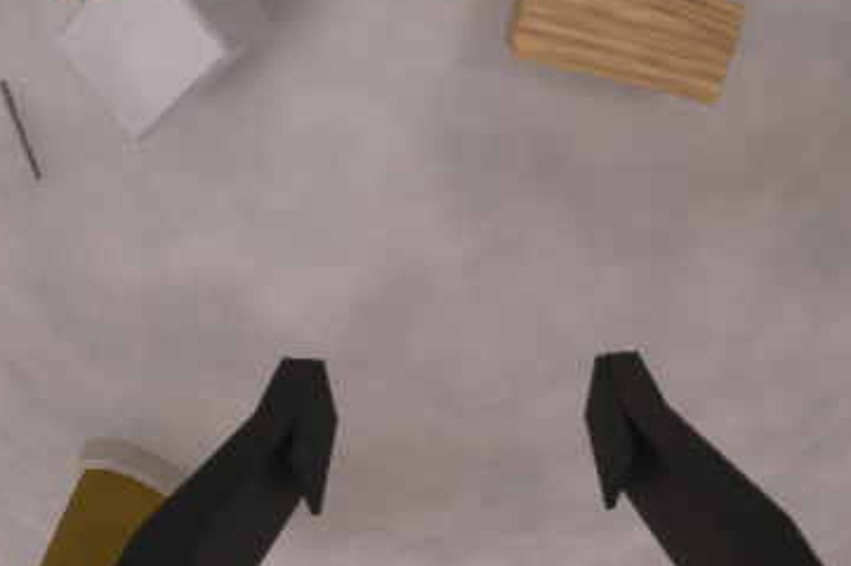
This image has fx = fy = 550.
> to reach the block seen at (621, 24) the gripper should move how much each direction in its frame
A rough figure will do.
5 centimetres right, 7 centimetres up, 6 centimetres forward
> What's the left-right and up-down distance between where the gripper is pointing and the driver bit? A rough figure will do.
18 centimetres left, 4 centimetres up
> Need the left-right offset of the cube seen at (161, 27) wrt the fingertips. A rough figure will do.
8 centimetres left
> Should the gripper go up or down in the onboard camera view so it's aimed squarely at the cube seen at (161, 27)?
Up
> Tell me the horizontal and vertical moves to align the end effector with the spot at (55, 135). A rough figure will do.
16 centimetres left, 4 centimetres up
